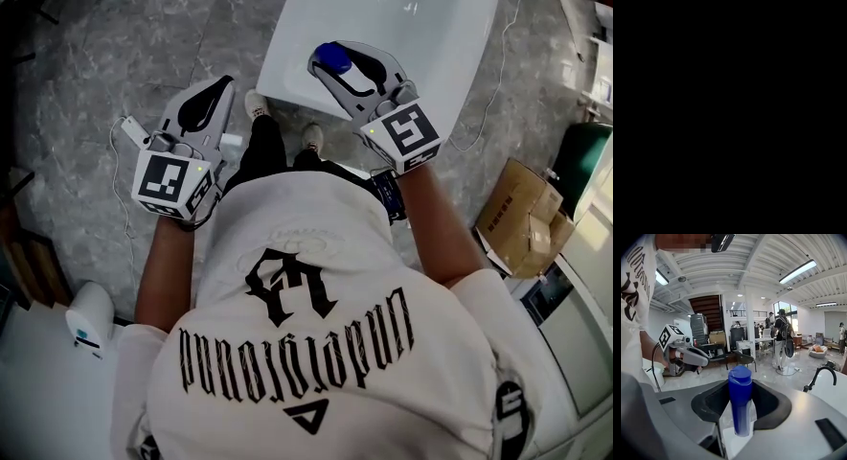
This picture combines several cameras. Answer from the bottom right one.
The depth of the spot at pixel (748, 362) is 1.6 m.
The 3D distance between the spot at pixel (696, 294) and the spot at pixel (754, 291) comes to 2.2 m.
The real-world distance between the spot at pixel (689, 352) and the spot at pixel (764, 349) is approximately 3.1 m.
